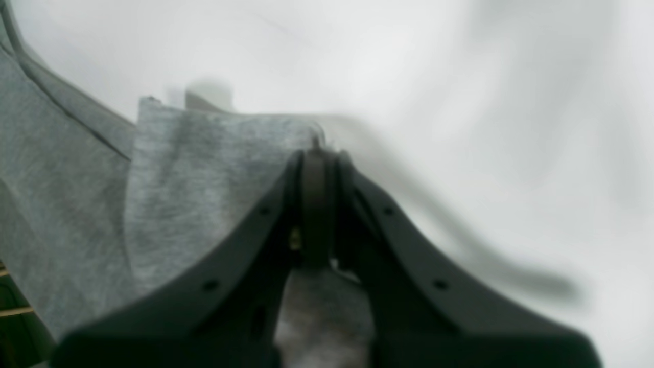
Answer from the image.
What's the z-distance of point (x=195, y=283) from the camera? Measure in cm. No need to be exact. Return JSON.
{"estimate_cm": 6}
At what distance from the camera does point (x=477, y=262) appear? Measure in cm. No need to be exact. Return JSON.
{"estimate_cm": 12}
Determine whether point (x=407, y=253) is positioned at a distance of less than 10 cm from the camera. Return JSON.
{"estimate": true}
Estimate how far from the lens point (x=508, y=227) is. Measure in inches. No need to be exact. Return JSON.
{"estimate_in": 4}
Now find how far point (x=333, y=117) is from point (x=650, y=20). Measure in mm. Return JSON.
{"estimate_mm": 114}
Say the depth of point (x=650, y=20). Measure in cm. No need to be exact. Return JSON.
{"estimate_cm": 9}
